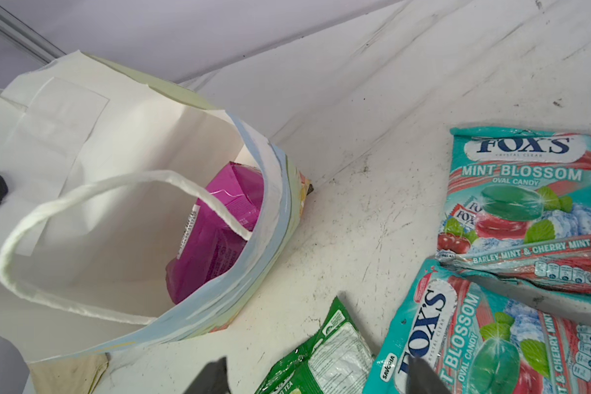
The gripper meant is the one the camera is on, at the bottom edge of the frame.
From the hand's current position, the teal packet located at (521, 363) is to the right.
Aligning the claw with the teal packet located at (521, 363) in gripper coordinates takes 16.3 cm right and 14.0 cm down.
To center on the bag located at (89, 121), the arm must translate left.
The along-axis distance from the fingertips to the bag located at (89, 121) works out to 19.4 cm.
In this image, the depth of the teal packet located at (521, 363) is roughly 25.7 cm.
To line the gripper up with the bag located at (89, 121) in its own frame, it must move 1.5 cm up.
